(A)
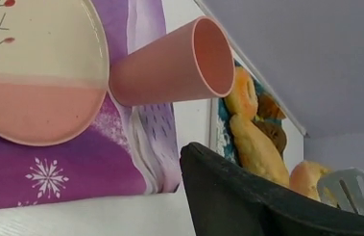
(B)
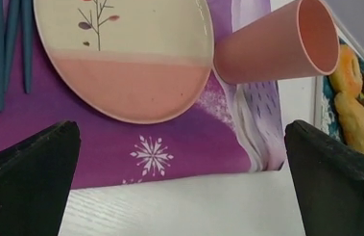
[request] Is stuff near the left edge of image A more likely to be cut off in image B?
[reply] No
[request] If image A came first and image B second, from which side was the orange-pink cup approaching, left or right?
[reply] Left
